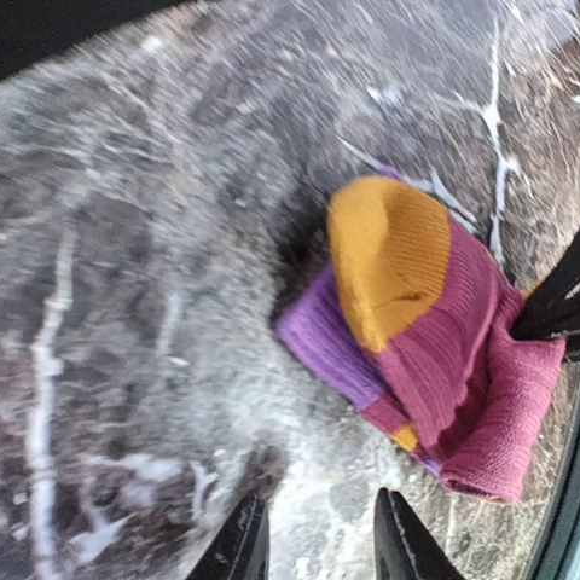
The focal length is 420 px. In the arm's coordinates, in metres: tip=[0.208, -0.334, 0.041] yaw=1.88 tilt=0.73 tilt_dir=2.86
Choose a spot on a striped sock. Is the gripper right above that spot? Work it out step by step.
Striped sock: pixel (421, 326)
Spot straight below the gripper: (275, 477)
Error right in the picture ≈ 0.041 m
Error up in the picture ≈ 0.046 m
Picture right, in the arm's axes = (cos(yaw), sin(yaw)) = (cos(1.88), sin(1.88)) = (-0.304, 0.953)
Picture up, in the arm's axes = (-sin(yaw), cos(yaw)) = (-0.953, -0.304)
Move = error right × picture right + error up × picture up = 0.041 × (-0.304, 0.953) + 0.046 × (-0.953, -0.304) = (-0.056, 0.025) m
Target = tip + move = (0.208, -0.334) + (-0.056, 0.025) = (0.152, -0.309) m
Distance to move = √((-0.056)² + 0.025²) = 0.061 m
Lined up (within 0.02 m)? 0.061 ≥ 0.02, so no
